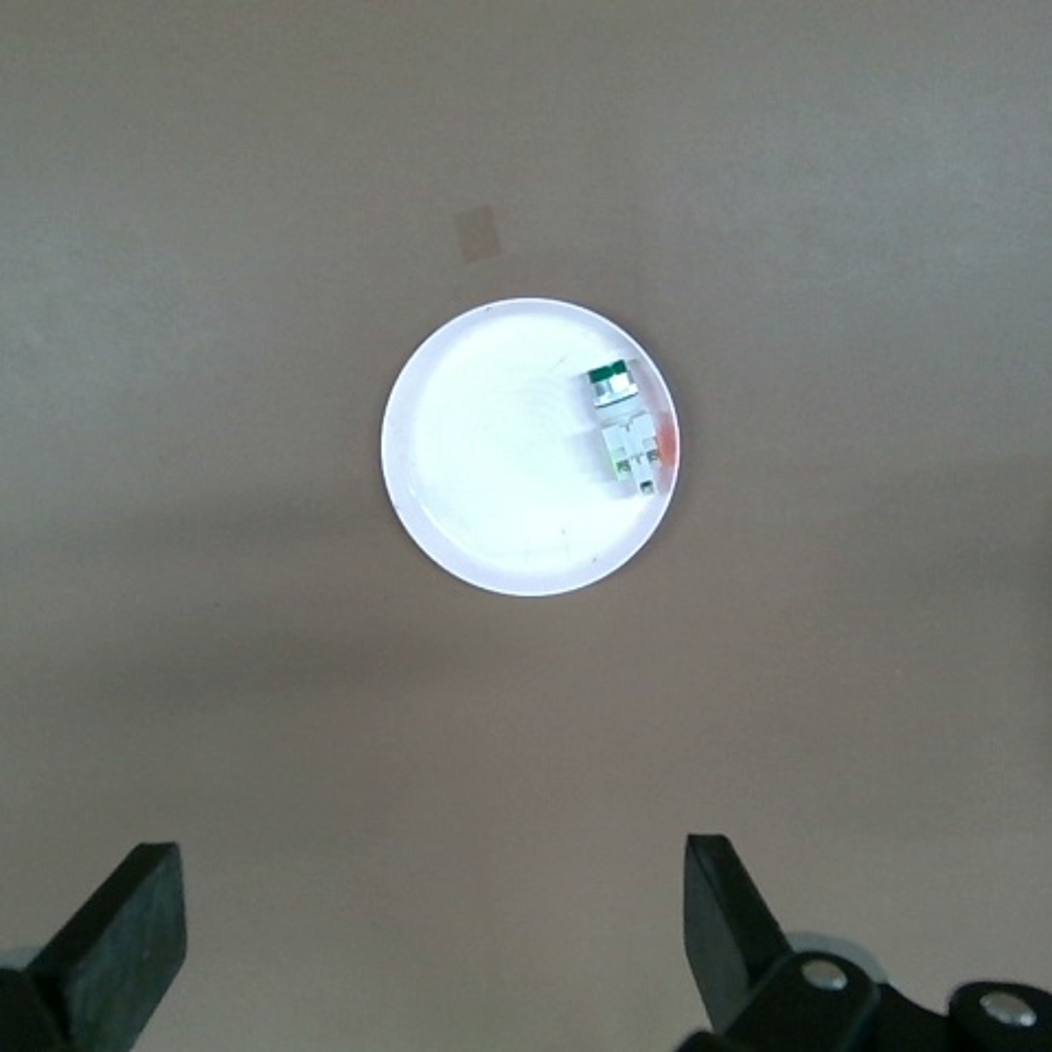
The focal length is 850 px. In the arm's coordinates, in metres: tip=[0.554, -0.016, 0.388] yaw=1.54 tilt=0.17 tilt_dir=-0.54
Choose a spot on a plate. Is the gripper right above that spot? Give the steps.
Plate: at (502, 483)
Spot straight below the gripper: (526, 491)
Offset right in the picture ≈ -0.015 m
Offset up in the picture ≈ 0.006 m
Picture right, in the arm's axes = (cos(yaw), sin(yaw)) = (cos(1.54), sin(1.54)) = (0.031, 1.000)
Picture up, in the arm's axes = (-sin(yaw), cos(yaw)) = (-1.000, 0.031)
Move = offset right · picture right + offset up · picture up = -0.015 · (0.031, 1.000) + 0.006 · (-1.000, 0.031) = (-0.006, -0.015) m
New position = tip + move = (0.554, -0.016) + (-0.006, -0.015) = (0.548, -0.031) m
Length of the move = √((-0.006)² + (-0.015)²) = 0.016 m
Lined up (within 0.02 m)? 0.016 < 0.02, so yes
